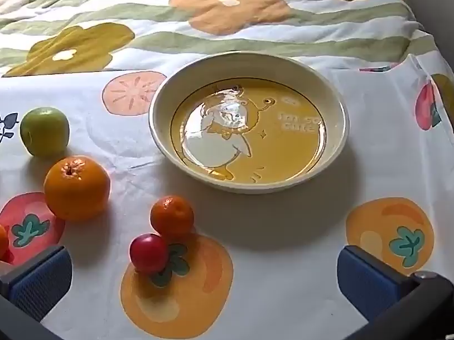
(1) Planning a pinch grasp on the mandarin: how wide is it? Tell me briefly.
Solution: The mandarin is roughly 1.5in across.
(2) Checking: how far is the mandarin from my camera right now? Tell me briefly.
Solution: In camera coordinates, the mandarin has a depth of 13.3in.
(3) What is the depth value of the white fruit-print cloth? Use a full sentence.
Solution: The range from the camera to the white fruit-print cloth is 13.9in.
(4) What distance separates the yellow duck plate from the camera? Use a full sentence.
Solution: The camera's distance to the yellow duck plate comes out to 17.2in.
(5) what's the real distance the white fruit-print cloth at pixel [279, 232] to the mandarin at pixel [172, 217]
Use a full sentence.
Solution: The estimated distance from the mandarin to the white fruit-print cloth is 3.7in.
